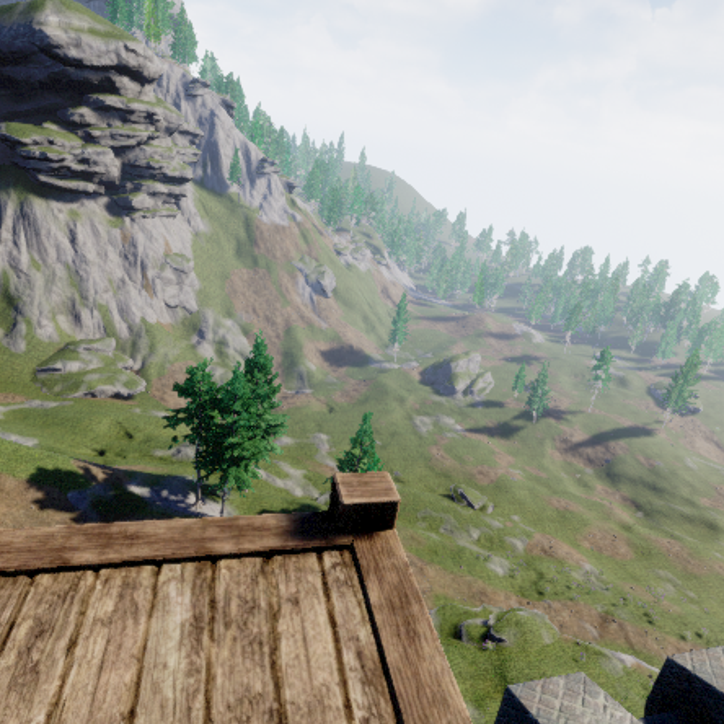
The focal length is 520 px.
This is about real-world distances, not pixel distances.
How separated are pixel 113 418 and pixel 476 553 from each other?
41476mm

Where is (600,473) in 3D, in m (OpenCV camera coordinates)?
(35.86, 16.69, 75.16)

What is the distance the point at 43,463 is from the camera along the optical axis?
131 feet

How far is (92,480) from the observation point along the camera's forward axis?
1615 inches

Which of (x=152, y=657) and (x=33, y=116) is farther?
(x=33, y=116)

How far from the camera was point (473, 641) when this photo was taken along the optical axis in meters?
30.4

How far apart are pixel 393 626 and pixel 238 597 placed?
2.30ft

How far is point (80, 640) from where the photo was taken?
2146 millimetres

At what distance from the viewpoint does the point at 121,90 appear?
74380mm

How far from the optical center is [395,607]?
236 centimetres

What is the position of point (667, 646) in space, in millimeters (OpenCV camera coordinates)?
(23567, 21847, 38442)

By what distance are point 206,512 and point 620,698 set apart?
31.6 meters

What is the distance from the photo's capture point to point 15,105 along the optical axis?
235 ft

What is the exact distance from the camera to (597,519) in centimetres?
6048

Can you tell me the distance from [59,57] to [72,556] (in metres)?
82.8

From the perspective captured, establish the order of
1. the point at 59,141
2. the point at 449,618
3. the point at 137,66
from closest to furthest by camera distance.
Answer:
the point at 449,618 < the point at 59,141 < the point at 137,66

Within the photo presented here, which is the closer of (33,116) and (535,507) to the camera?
(535,507)

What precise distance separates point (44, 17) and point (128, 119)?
13.7m

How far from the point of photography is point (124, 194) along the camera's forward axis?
262 feet

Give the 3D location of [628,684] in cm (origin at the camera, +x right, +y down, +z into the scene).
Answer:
(1520, 1826, 2863)

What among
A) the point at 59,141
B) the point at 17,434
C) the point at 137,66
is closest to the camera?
the point at 17,434

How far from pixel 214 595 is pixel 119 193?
89.7 metres

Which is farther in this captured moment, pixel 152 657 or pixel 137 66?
pixel 137 66
